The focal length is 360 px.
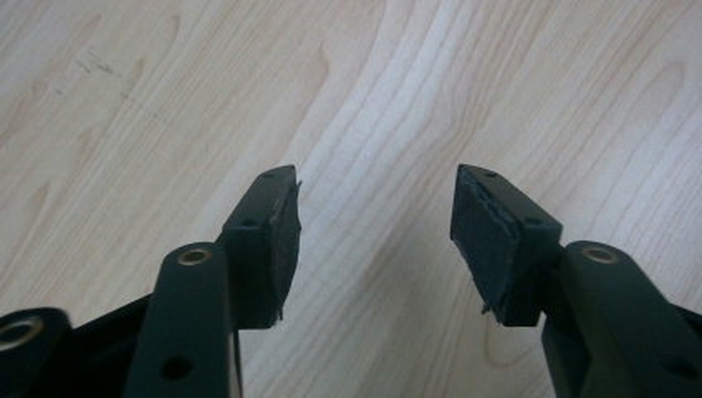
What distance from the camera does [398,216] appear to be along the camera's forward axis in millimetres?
139

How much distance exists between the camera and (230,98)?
0.18m

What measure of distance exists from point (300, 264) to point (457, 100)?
9.2 centimetres

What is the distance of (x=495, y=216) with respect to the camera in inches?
3.25

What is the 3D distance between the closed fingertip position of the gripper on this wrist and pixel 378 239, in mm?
30

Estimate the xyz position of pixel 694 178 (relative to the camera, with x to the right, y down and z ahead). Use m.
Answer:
(0.114, -0.007, 0.118)

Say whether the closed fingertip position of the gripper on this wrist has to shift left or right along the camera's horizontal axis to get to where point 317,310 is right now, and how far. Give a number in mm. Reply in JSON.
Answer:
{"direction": "left", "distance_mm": 23}

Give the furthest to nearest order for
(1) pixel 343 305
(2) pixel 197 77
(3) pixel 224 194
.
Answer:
(2) pixel 197 77, (3) pixel 224 194, (1) pixel 343 305

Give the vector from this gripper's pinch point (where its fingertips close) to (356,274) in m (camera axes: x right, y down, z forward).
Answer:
(-0.008, 0.026, 0.024)

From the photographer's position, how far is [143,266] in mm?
160

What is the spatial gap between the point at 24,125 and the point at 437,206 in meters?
0.24

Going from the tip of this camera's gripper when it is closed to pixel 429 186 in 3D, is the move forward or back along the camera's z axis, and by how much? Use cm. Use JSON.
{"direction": "forward", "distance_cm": 2.7}

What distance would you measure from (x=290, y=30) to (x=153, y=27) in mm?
90

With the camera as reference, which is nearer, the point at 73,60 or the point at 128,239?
the point at 128,239

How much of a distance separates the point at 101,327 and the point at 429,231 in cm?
10.2

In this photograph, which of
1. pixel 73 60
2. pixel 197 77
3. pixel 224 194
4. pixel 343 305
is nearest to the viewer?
pixel 343 305

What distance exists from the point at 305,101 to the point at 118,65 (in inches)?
4.86

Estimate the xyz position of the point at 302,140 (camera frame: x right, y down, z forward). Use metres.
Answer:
(-0.022, -0.026, 0.159)

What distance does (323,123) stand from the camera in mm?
159

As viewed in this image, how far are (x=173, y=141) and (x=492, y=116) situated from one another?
0.15 meters

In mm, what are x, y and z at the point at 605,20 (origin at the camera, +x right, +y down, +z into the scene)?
(101, -71, 142)

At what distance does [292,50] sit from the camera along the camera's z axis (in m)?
0.18

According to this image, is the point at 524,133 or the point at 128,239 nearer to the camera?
the point at 524,133

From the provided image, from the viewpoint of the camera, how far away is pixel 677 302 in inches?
4.31

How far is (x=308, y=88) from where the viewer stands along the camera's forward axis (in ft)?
0.55

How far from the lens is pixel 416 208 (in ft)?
0.45
